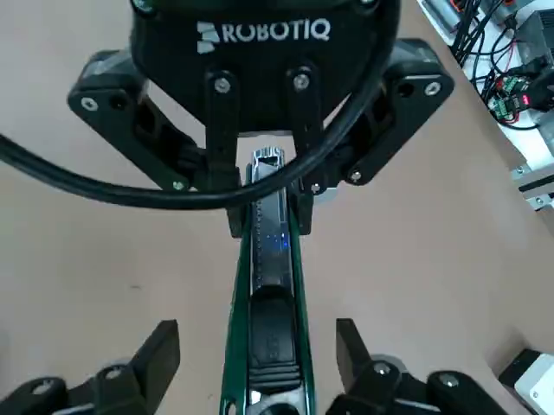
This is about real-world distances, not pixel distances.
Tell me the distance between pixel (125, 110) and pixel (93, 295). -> 20.7in
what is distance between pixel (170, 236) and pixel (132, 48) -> 19.3in
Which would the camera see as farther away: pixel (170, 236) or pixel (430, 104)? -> pixel (170, 236)
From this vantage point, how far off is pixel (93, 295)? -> 21.4in
